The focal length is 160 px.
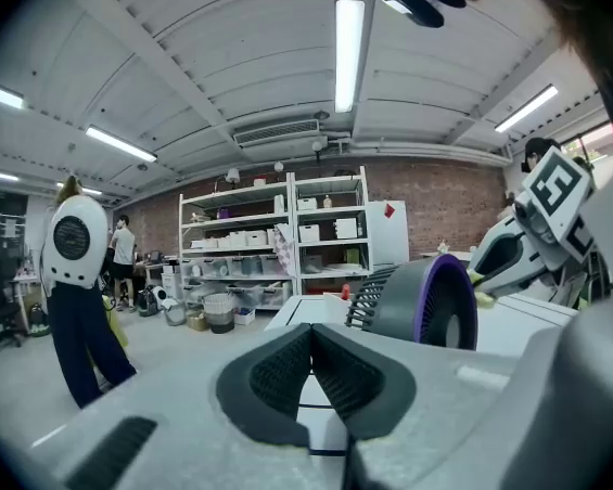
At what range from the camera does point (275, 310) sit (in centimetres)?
245.1

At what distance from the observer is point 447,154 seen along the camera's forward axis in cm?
229.8

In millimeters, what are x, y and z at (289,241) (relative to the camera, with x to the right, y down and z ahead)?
(-218, -48, 2051)

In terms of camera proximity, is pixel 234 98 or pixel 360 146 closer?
pixel 234 98

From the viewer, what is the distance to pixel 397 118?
6.675ft

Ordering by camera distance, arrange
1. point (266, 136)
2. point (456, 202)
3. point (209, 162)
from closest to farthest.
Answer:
point (266, 136) → point (456, 202) → point (209, 162)

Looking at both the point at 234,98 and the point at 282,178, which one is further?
the point at 282,178

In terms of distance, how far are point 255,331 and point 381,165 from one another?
3331 mm

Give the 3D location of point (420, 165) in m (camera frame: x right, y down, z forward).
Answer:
(2.180, -1.532, 2.575)

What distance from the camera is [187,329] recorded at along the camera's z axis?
1.79m

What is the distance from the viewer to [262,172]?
9.621 ft

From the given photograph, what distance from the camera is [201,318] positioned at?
185.3 cm

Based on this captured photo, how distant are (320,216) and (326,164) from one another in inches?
45.01

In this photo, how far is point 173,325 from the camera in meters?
1.80

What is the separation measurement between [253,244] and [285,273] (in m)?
0.61

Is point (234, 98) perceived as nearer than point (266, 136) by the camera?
Yes

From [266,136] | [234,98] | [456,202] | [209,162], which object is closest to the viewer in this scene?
[234,98]

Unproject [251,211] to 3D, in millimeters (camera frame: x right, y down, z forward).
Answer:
(-1011, -603, 2889)

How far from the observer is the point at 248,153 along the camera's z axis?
2.49 metres

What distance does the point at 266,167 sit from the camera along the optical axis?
9.564 feet

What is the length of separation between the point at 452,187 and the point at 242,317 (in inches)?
170.40

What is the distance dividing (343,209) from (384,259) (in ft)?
2.86

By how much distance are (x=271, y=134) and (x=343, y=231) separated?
1757 mm
